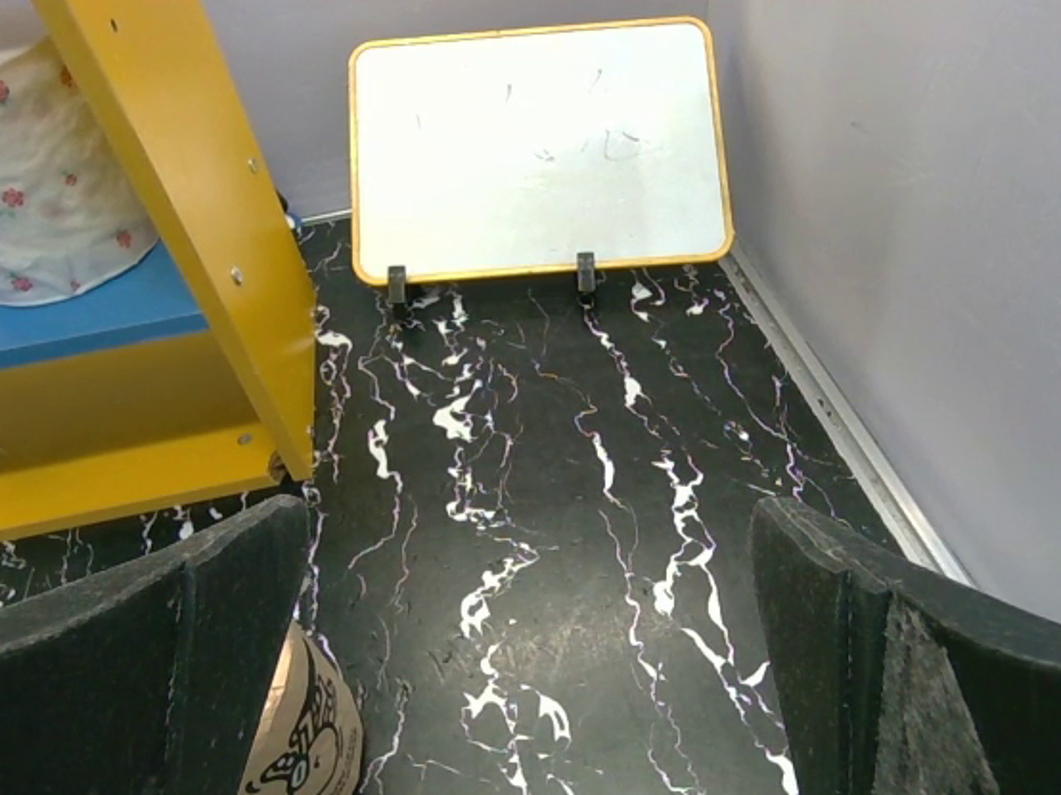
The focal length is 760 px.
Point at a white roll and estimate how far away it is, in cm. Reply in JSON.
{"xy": [50, 215], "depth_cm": 37.1}
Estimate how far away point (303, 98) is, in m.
0.662
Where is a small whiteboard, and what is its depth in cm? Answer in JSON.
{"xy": [514, 150], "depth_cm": 60.1}
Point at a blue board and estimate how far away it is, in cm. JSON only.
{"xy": [148, 303], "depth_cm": 39.5}
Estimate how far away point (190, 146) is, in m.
0.386
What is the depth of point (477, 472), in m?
0.488
